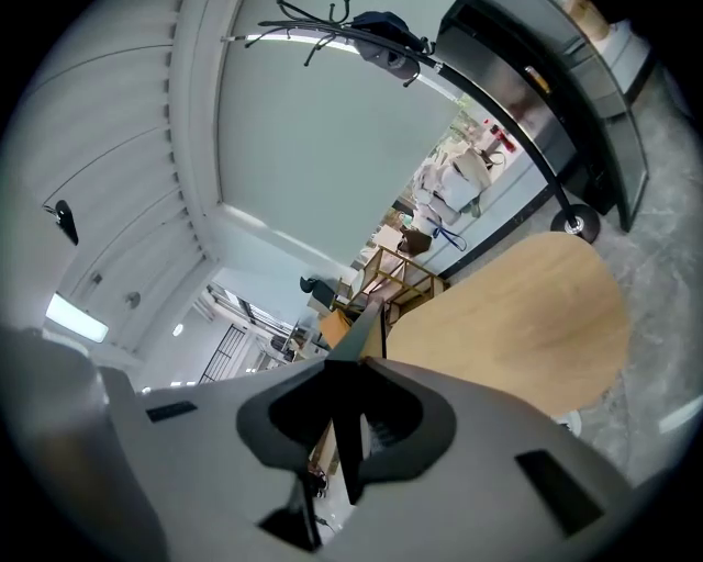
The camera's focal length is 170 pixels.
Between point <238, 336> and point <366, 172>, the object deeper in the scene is point <238, 336>.
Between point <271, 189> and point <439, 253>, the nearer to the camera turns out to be point <439, 253>.
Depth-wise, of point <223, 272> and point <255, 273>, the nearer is point <255, 273>.
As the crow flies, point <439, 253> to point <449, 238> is 0.16 m.
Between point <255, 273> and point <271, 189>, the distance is 1.37 m.
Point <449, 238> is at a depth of 1.07 m.
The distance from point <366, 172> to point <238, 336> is 7.61 m.
